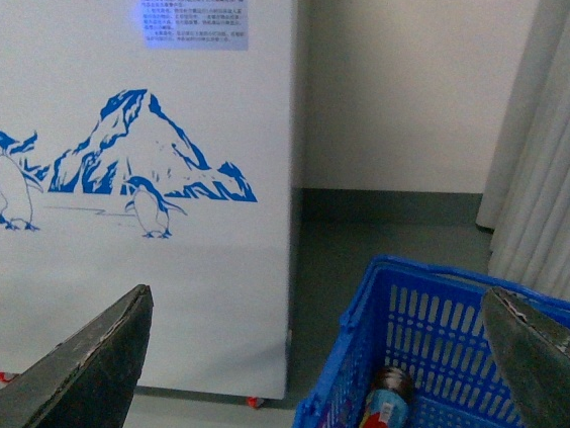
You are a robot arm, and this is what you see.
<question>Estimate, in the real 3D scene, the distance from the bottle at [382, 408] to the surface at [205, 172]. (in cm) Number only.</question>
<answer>41.9</answer>
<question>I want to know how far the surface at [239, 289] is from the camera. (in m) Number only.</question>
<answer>0.518</answer>
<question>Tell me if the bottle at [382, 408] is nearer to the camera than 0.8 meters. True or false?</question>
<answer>true</answer>
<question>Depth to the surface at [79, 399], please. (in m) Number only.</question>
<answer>0.071</answer>
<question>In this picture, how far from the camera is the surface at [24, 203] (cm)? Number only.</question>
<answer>47.1</answer>
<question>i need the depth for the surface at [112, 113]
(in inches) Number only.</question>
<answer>16.3</answer>
